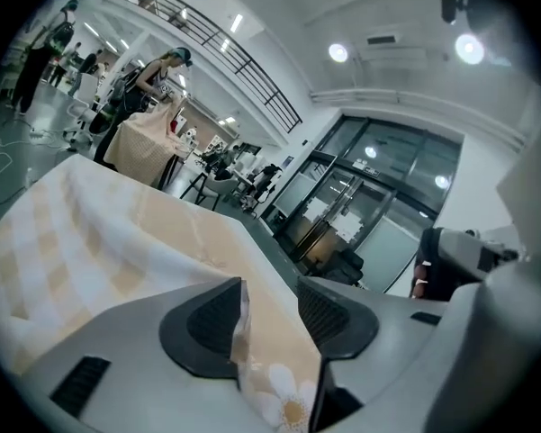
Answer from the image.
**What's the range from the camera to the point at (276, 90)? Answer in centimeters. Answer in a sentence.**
The z-distance from the camera to the point at (276, 90) is 332.1 centimeters.

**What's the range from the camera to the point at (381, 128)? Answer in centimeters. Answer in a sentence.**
The z-distance from the camera to the point at (381, 128) is 271.2 centimeters.

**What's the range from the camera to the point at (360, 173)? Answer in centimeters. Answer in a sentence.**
The z-distance from the camera to the point at (360, 173) is 264.2 centimeters.

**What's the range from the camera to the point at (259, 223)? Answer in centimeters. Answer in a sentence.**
The z-distance from the camera to the point at (259, 223) is 386.3 centimeters.

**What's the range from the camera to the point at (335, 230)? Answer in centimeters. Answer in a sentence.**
The z-distance from the camera to the point at (335, 230) is 266.8 centimeters.

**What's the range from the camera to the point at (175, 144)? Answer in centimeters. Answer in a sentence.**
The z-distance from the camera to the point at (175, 144) is 102.9 centimeters.

